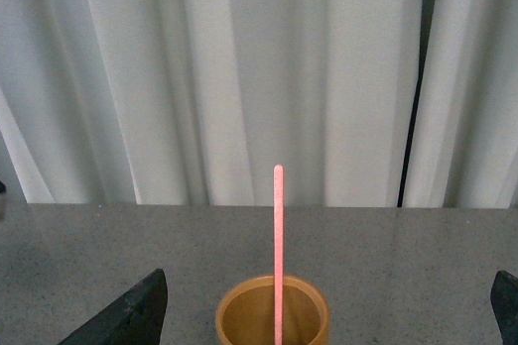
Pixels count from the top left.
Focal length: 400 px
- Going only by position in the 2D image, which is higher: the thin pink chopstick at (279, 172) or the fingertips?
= The thin pink chopstick at (279, 172).
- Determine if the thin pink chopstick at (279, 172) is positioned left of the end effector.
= Yep.
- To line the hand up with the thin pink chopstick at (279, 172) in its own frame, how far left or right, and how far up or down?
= 0.6 inches left; 2.5 inches down.
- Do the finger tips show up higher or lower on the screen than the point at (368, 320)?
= Higher.
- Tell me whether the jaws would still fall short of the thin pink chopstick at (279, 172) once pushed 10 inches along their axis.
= Nope.
